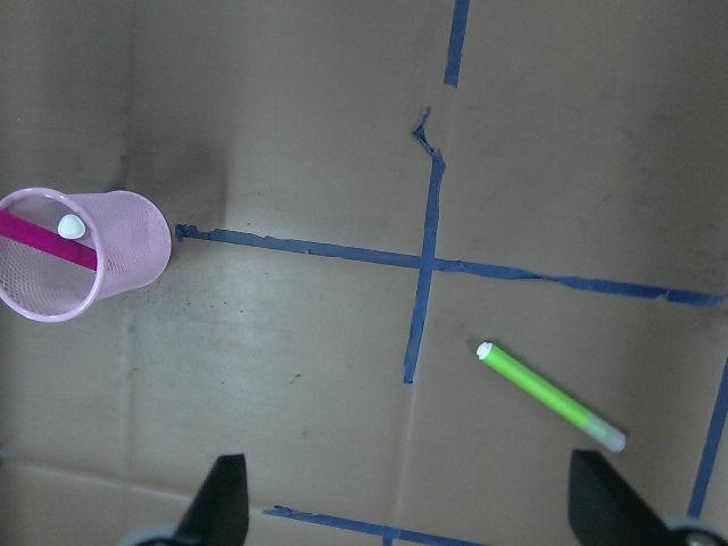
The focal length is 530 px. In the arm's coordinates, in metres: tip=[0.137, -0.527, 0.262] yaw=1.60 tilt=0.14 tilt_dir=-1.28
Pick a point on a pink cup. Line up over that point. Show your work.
Pink cup: at (49, 289)
Going straight down, the gripper lands at: (426, 303)
Offset right in the image: about -0.272 m
Offset up in the image: about 0.022 m
Image right, in the arm's axes = (cos(yaw), sin(yaw)) = (cos(1.60), sin(1.60)) = (-0.029, 1.000)
Image up, in the arm's axes = (-sin(yaw), cos(yaw)) = (-1.000, -0.029)
Move = offset right * image right + offset up * image up = -0.272 * (-0.029, 1.000) + 0.022 * (-1.000, -0.029) = (-0.014, -0.273) m
Target = tip + move = (0.137, -0.527) + (-0.014, -0.273) = (0.123, -0.800) m
Length of the move = sqrt((-0.014)^2 + (-0.273)^2) = 0.273 m
Already lined up (within 0.02 m)? 0.273 >= 0.02, so no
